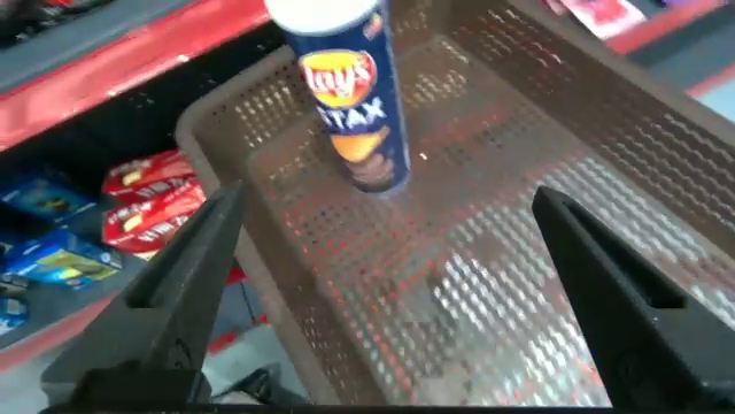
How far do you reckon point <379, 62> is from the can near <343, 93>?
~31 mm

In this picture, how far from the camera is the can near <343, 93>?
~254 mm

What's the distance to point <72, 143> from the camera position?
~691 mm

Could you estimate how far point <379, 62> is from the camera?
~244 mm

